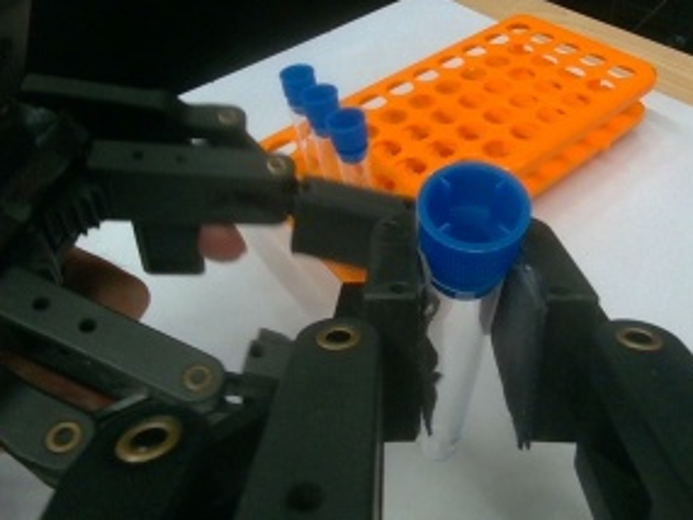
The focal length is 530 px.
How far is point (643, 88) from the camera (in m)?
0.331
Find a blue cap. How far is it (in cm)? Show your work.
Location: (346, 122)
Endpoints: (346, 108), (346, 161)
Span in the image = 161 - 108 = 53 px
Actual span ~ 2.2 cm
Distance = focal length * actual span / span in the image = 530 * 2.2 / 53 = 22.0 cm
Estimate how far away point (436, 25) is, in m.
0.508
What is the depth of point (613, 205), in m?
0.324
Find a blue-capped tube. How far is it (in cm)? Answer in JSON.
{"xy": [475, 258], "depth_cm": 7.7}
